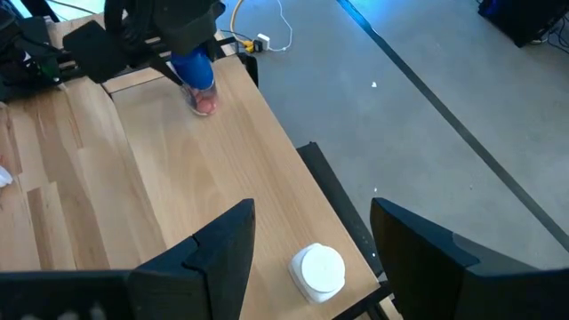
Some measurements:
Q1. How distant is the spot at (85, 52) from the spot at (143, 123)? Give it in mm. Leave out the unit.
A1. 116

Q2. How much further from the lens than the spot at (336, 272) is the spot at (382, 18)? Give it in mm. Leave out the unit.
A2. 1870

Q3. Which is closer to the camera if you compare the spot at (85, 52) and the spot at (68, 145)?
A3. spot at (85, 52)

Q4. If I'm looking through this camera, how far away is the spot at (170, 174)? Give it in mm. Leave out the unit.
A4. 365

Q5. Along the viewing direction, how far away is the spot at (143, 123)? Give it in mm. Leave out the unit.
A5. 395

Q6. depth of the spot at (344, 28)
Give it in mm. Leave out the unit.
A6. 2028

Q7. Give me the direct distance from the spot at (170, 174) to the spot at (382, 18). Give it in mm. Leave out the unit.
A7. 2216

